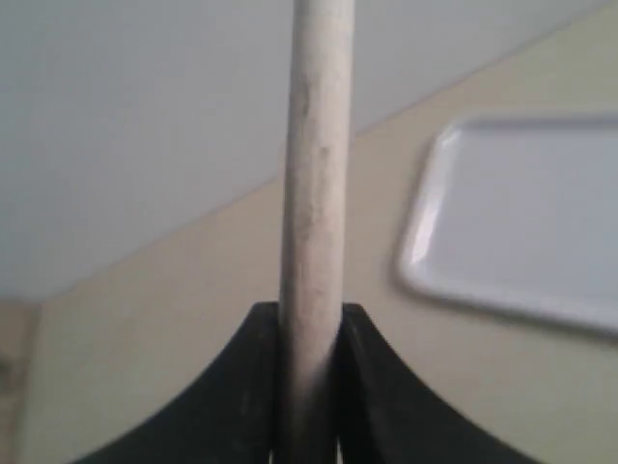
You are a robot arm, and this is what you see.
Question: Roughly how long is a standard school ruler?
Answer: About 30 centimetres

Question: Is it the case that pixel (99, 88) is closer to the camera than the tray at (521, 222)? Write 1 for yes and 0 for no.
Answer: 0

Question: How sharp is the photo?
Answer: The photo is soft and low in detail, with the background clearly out of focus.

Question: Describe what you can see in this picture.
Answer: A pale, rod-shaped object is held upright between dark gripper fingers, with a shallow light grey tray-like object on a beige surface behind it.

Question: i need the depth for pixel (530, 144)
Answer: 0.393 m

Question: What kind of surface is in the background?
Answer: It is a plain, flat, beige surface.

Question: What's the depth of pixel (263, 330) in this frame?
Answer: 0.099 m

